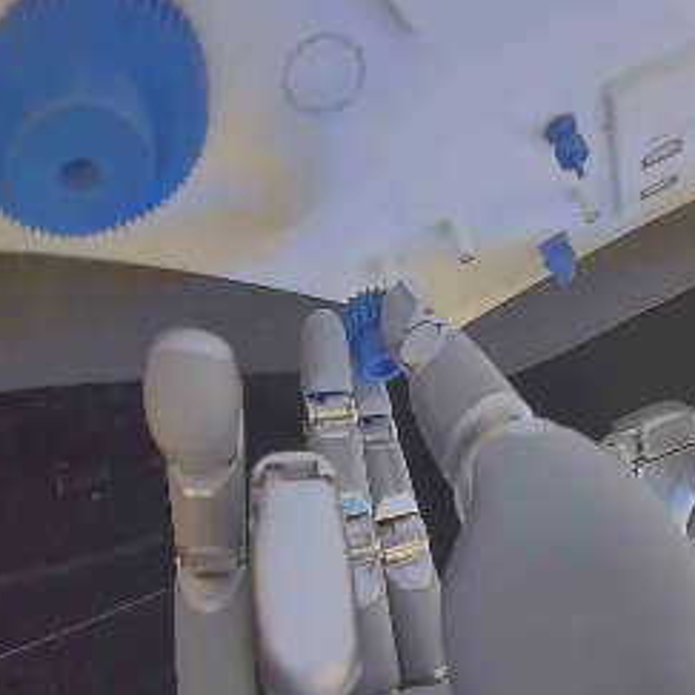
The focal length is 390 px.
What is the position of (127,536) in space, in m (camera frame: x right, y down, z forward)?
(-0.406, 0.236, 0.617)

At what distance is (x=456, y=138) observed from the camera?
0.140 m

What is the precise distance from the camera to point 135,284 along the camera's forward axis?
157 mm

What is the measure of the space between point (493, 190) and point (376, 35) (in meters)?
0.100

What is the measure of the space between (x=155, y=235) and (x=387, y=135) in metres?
0.086

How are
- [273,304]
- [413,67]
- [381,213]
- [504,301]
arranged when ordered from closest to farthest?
1. [413,67]
2. [381,213]
3. [273,304]
4. [504,301]

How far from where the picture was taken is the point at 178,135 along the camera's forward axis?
96 millimetres

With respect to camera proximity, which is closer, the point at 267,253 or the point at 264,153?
the point at 264,153

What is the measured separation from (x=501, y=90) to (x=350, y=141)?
0.178 ft

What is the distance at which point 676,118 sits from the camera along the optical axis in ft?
0.413

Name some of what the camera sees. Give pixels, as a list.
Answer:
- blue gear [78,95]

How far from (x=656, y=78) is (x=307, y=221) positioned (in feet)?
0.484

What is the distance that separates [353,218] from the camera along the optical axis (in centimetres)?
17.0

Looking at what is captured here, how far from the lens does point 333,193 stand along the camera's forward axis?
0.152 meters

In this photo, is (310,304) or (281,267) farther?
(310,304)

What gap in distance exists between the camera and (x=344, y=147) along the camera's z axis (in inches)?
5.22

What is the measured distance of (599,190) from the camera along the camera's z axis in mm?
189

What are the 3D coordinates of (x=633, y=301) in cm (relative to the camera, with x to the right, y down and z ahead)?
(39.8, -7.2, 45.2)
